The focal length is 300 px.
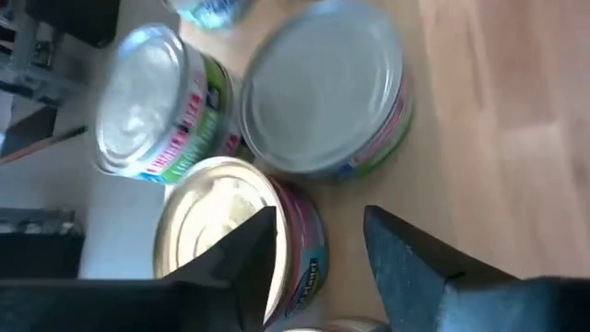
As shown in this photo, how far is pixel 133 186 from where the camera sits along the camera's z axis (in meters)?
2.04

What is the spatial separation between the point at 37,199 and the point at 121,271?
5.467 feet

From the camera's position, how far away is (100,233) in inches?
83.97

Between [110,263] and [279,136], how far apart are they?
2.32m

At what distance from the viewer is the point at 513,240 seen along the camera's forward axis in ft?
0.75

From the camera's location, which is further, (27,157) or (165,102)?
(27,157)

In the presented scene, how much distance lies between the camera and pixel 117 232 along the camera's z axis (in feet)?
6.62

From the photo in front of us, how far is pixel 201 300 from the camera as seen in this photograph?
0.04m

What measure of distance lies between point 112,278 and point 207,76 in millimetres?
2272

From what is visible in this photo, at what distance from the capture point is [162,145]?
0.479 feet

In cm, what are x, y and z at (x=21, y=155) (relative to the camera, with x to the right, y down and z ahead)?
(-308.3, -15.0, 330.9)

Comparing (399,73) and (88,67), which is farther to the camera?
(88,67)

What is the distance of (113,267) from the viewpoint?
1.96 metres

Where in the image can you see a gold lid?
[221, 230]

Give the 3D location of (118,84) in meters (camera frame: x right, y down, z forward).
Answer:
(-0.102, -0.048, 0.170)

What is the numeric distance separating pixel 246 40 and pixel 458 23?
208 mm

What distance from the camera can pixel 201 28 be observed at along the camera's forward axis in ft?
0.80

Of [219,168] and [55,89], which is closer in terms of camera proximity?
[219,168]
